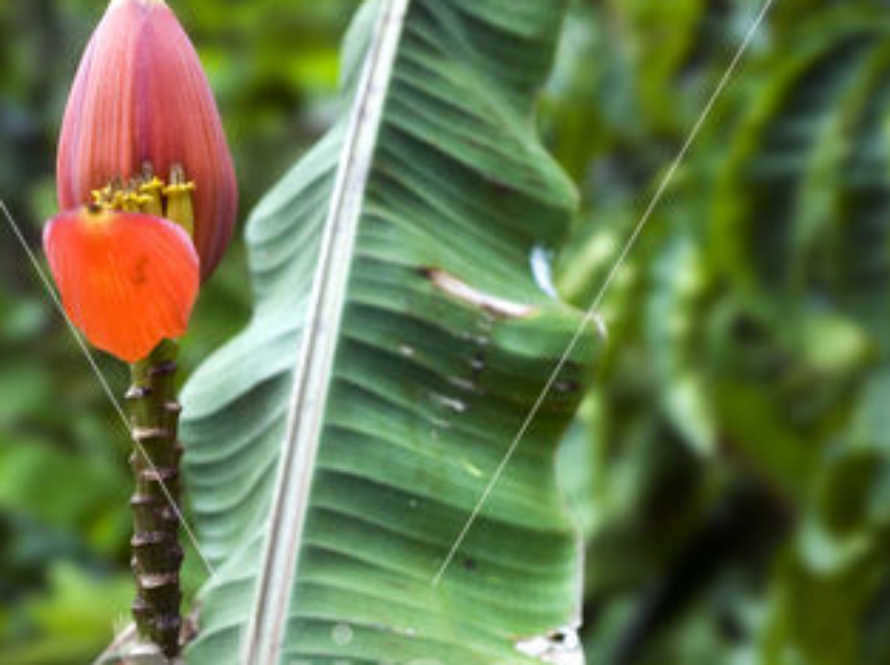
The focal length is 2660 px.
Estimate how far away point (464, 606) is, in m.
1.248
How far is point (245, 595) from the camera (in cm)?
124.4
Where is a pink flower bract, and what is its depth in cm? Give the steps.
Location: (146, 115)
Opposite edges: (109, 4), (203, 277)
Span in the image = √((203 - 109)² + (277 - 4)²) = 289 px
Real span ≈ 9.5 cm
Depth = focal length · real span / span in the image = 2660 · 9.5 / 289 = 87.4 cm
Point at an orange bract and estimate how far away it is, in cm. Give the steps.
Location: (123, 277)
Opposite edges: (55, 217), (183, 331)
Span in the image = √((183 - 55)² + (331 - 217)²) = 171 px
Real span ≈ 5.4 cm
Depth = focal length · real span / span in the image = 2660 · 5.4 / 171 = 84.0 cm
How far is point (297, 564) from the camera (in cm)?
124.3
